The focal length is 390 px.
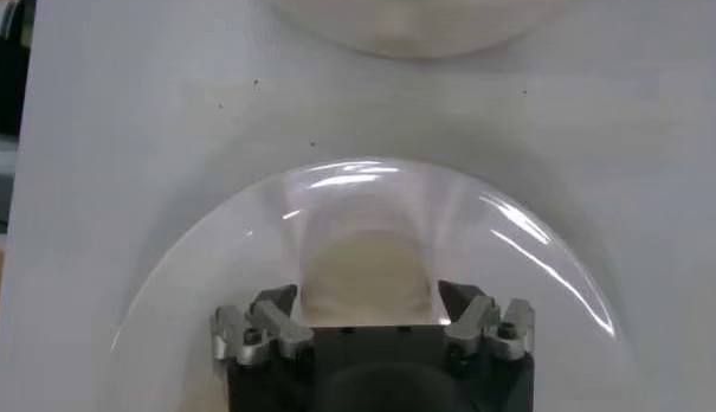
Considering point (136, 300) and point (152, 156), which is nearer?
point (136, 300)

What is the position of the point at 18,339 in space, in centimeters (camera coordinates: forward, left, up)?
(25.2, 22.1, -8.7)

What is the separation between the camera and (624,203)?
26.4 cm

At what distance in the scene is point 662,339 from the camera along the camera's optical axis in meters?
0.25

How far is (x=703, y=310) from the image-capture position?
25.5cm

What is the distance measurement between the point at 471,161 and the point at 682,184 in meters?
0.15

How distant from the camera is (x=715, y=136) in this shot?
270mm

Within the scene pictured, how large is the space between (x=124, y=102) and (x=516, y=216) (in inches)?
10.81

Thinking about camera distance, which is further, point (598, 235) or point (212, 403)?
point (598, 235)

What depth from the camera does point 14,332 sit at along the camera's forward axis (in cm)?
25.2

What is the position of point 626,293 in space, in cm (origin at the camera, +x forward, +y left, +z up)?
(25.6, -17.9, -5.8)

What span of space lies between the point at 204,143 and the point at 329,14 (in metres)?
0.13

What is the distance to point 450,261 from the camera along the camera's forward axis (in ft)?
0.82

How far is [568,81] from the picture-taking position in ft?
0.91

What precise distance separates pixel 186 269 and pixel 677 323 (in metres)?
0.32

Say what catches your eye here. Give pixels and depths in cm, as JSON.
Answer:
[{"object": "bun", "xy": [367, 266], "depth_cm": 24.8}]

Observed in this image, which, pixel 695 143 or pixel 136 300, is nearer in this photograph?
pixel 136 300

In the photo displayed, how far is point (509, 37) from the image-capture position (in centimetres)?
27.9
